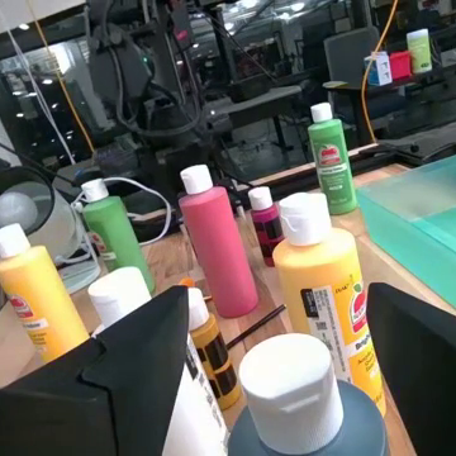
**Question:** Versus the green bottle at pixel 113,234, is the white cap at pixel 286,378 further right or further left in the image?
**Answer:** Right

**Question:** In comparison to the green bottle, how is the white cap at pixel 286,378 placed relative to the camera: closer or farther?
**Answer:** Closer

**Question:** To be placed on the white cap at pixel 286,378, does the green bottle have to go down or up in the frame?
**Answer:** Down

